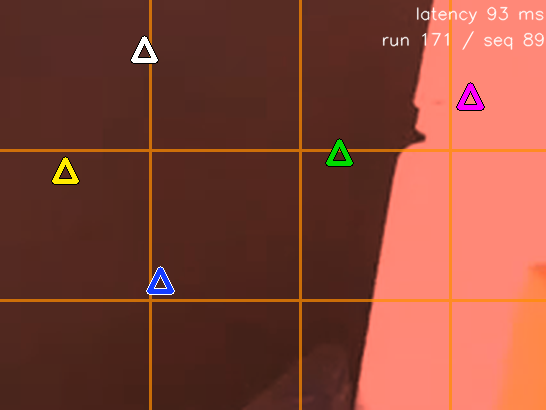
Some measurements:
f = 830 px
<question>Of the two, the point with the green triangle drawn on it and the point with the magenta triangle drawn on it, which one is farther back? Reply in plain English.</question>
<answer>Looks like the point with the green triangle drawn on it.</answer>
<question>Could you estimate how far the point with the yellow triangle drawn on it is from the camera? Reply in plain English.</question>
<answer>The point with the yellow triangle drawn on it sits about 161 millimeters away.</answer>
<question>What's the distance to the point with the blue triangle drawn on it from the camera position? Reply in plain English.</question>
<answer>Approximately 150 millimeters.</answer>
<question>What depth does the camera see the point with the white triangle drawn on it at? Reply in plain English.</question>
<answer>The point with the white triangle drawn on it sits about 157 millimeters away.</answer>
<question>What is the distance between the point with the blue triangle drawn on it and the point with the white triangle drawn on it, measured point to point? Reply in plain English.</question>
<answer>Close to 42 millimeters.</answer>
